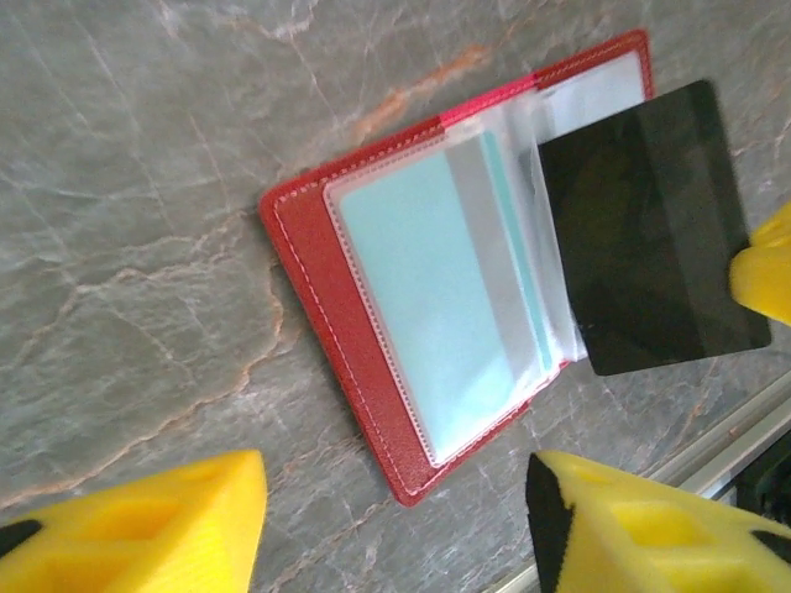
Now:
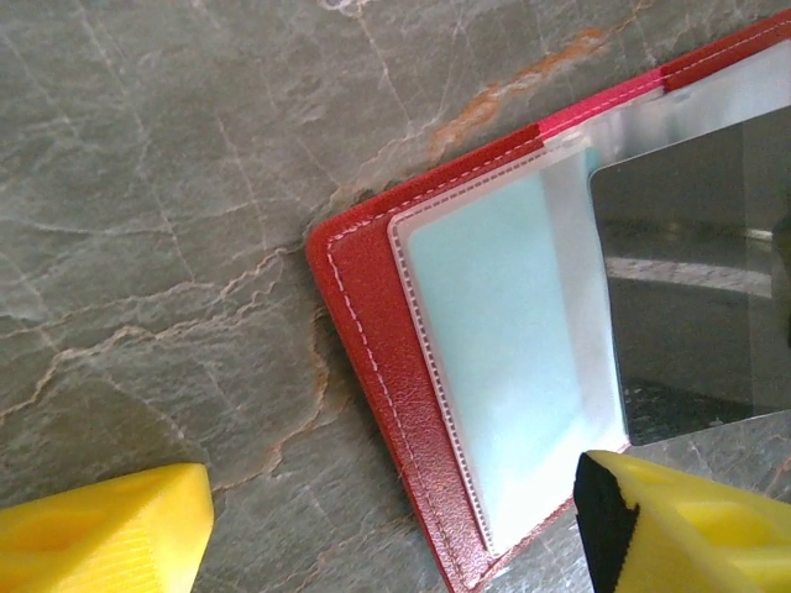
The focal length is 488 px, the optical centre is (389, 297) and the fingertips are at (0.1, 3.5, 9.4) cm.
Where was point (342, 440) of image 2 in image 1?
[298, 367]
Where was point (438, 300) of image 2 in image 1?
[369, 252]
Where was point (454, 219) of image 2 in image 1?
[376, 187]
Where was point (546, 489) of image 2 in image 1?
[475, 414]
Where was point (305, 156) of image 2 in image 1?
[256, 142]
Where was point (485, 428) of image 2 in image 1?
[418, 359]
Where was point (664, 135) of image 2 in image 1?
[545, 122]
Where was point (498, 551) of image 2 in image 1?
[437, 466]
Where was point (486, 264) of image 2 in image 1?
[405, 224]
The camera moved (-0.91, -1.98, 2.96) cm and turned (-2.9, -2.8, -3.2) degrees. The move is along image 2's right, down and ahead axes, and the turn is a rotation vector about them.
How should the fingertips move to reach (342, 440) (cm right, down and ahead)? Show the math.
Match in image 1: (298, 367)
Lens distortion: small
With the camera's turn undone = (298, 367) rotated by (2.9, 2.8, 3.2) degrees = (320, 337)
Parallax in y = 337 − 440 = -103 px
Pixels from centre = 337 − 297 = 40 px
Depth = (focal length × move down − pixels from centre × move ahead) / parallax = (488 × (-1.98) − 40 × 2.96) / (-103) = (-966.24 − 118.4) / (-103) = -1084.64 / (-103) = 10.5 cm
Right of the camera = (x − centre x) × depth / focal length = (342 − 389) × 10.5 / 488 = -1.0 cm
Down from the camera = (y − centre y) × depth / focal length = (440 − 297) × 10.5 / 488 = 3.1 cm
From the fingertips = (right, down, depth) − fingertips = (-1.0, 3.1, 10.5) − (0.1, 3.5, 9.4) = (-1.1, -0.4, 1.1) cm
Between the fingers? maybe
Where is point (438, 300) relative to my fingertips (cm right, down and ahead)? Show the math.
Match in image 1: (369, 252)
Lens distortion: small
With the camera's turn undone = (369, 252) rotated by (2.9, 2.8, 3.2) degrees = (396, 227)
Parallax in y = 227 − 300 = -73 px
Pixels from centre = 227 − 297 = -70 px
Depth = (focal length × move down − pixels from centre × move ahead) / parallax = (488 × (-1.98) − (-70) × 2.96) / (-73) = (-966.24 − (-207.2)) / (-73) = -759.04 / (-73) = 10.4 cm
Right of the camera = (x − centre x) × depth / focal length = (438 − 389) × 10.4 / 488 = 1.0 cm
Down from the camera = (y − centre y) × depth / focal length = (300 − 297) × 10.4 / 488 = 0.1 cm
From the fingertips = (right, down, depth) − fingertips = (1.0, 0.1, 10.4) − (0.1, 3.5, 9.4) = (0.9, -3.4, 1.0) cm
Between the fingers? no
